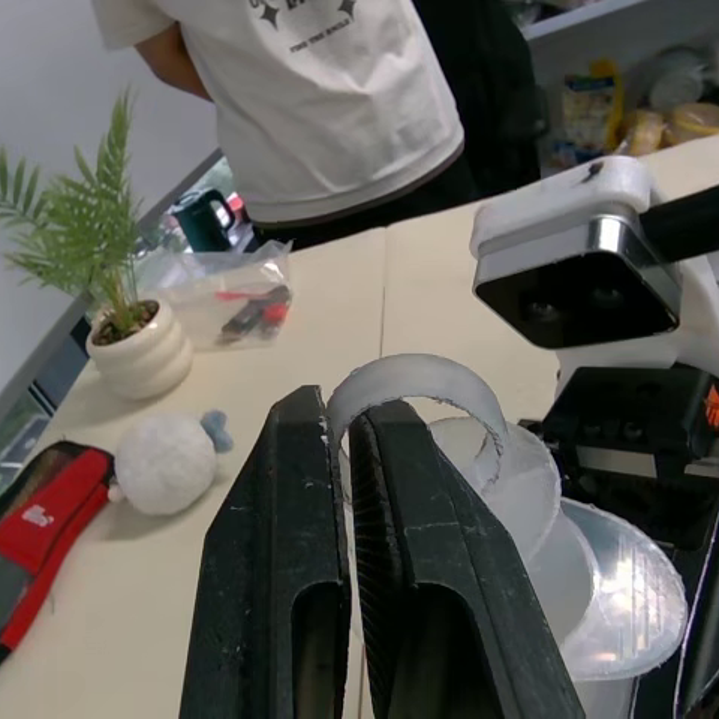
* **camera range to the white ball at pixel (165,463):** 44.0 cm
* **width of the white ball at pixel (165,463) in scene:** 7.5 cm
